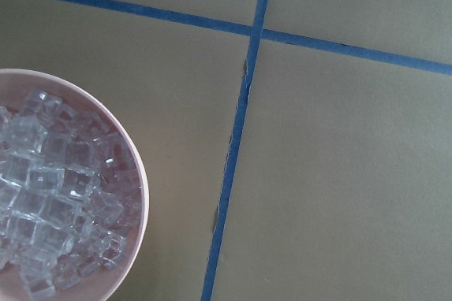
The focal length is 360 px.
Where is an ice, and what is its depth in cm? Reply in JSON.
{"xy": [25, 135], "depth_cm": 30.5}
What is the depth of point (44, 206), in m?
0.309
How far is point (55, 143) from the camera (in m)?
0.312
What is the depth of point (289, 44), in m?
0.369
